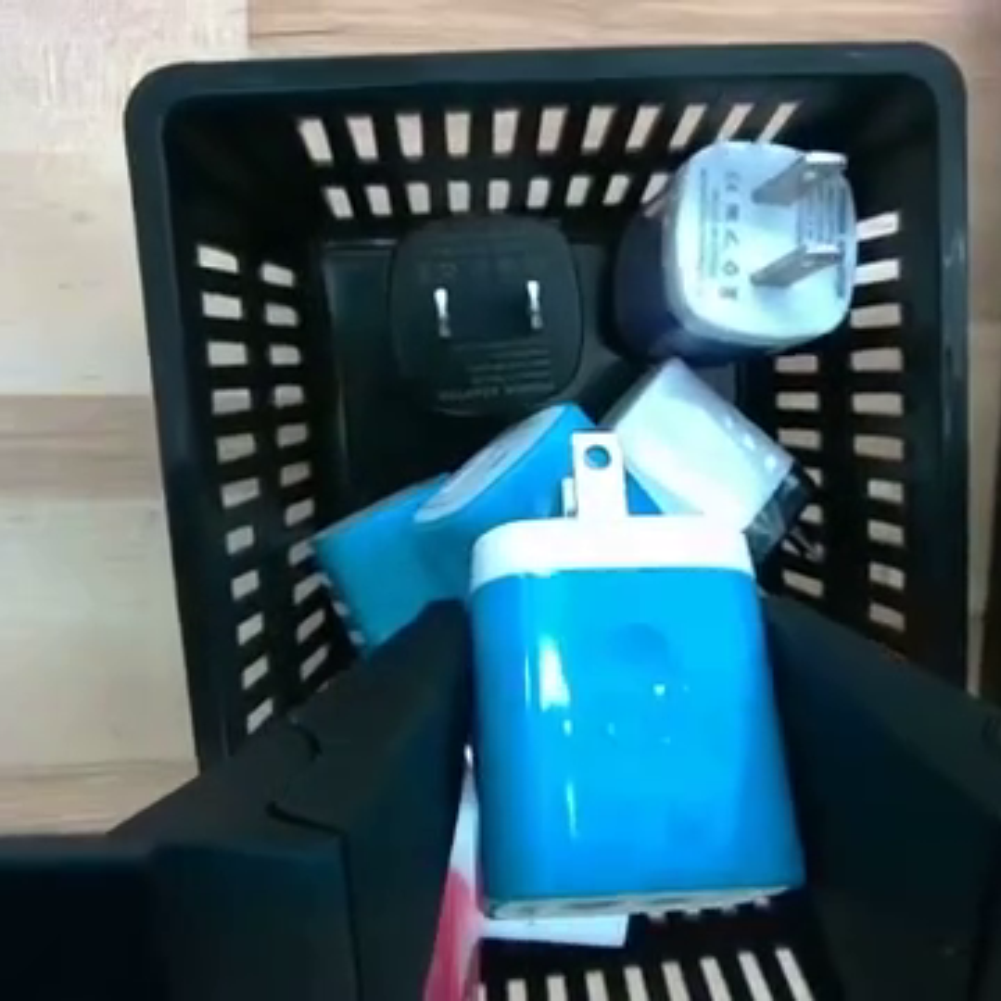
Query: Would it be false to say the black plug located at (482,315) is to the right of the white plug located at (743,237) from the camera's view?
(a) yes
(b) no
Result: (a) yes
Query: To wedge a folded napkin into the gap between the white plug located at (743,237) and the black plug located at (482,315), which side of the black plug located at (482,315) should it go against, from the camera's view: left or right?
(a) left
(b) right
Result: (b) right
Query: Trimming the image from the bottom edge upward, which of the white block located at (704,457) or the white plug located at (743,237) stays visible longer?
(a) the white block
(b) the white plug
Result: (b) the white plug
